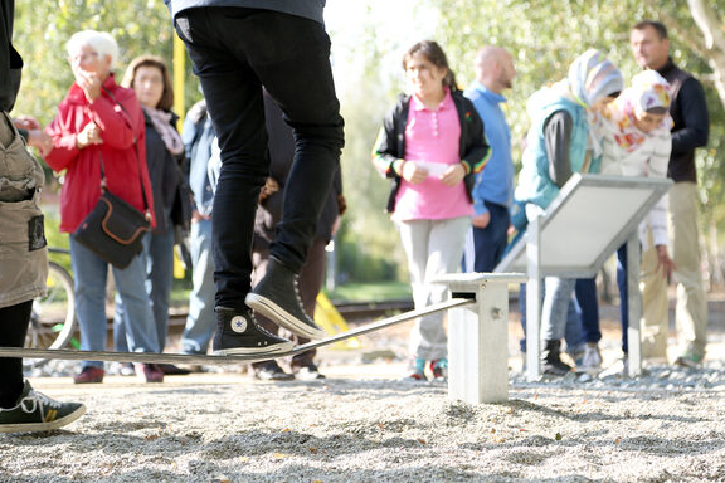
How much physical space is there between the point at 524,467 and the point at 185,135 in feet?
27.6

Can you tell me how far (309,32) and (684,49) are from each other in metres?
26.0

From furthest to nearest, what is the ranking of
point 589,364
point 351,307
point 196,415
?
point 351,307
point 589,364
point 196,415

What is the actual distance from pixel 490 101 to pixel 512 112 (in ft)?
65.4

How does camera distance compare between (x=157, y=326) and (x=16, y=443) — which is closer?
(x=16, y=443)

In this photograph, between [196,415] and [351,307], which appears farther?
[351,307]

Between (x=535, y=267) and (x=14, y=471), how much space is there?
5965mm

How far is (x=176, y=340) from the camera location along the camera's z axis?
25.7 m

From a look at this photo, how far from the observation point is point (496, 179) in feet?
47.0

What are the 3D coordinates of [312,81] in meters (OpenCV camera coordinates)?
(-0.17, -0.54, 6.66)

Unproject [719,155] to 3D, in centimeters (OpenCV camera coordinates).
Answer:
(672, -162, 3757)

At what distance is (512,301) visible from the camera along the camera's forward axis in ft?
158

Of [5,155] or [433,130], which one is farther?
[433,130]

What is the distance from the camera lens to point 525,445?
277 inches

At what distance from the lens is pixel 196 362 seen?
21.3ft

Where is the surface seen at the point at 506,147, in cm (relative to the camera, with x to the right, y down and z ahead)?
(106, -69, 1462)

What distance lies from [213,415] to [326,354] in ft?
41.3

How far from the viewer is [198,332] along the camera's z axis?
14.2 metres

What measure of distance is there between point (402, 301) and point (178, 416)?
112 ft

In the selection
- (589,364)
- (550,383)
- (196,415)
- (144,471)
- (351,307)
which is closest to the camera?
(144,471)

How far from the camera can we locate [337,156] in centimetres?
735

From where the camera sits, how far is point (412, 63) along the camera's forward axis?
498 inches

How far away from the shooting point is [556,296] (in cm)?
1297
